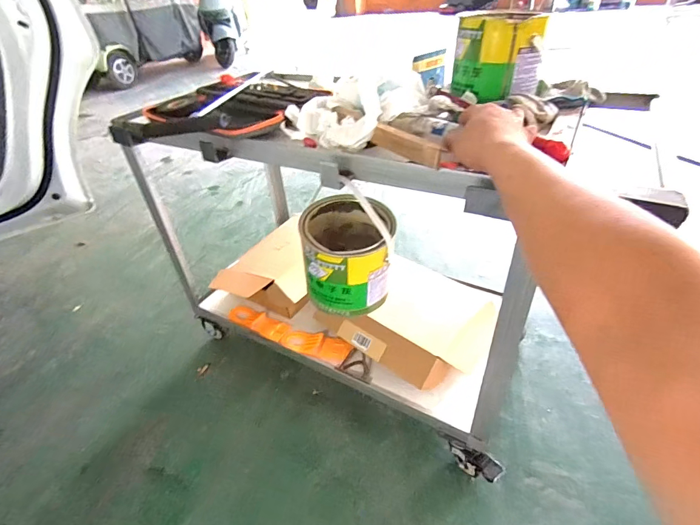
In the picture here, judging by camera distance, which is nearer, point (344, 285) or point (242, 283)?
point (344, 285)

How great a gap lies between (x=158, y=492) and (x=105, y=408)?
32.4cm

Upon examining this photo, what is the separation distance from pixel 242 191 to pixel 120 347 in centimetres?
105.2

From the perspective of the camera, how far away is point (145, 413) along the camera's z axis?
1.02m

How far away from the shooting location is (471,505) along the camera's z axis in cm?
78.3

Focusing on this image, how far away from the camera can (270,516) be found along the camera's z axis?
2.648ft

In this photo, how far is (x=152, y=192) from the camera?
0.92 m

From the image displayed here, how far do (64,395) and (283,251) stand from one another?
2.512 feet

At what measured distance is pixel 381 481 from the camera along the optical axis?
2.788 feet

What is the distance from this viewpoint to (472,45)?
2.080 feet

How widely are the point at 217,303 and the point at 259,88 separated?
2.201 feet

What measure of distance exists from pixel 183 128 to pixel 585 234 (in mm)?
600

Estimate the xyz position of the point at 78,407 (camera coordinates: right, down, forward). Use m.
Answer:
(-0.772, 0.413, 1.057)

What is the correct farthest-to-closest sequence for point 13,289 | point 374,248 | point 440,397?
point 13,289 → point 440,397 → point 374,248

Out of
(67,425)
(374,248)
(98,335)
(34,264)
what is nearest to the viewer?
(374,248)

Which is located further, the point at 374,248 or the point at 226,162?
the point at 226,162

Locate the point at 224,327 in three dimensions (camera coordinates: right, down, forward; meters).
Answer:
(-0.405, 0.211, 1.202)

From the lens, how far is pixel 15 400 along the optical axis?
1.09m

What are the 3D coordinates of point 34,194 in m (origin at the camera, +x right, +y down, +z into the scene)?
(-0.917, -0.197, 1.080)

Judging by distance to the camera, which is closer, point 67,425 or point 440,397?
point 440,397

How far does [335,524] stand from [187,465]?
0.39m

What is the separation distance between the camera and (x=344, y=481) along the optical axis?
85.3cm

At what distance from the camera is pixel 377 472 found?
0.86m
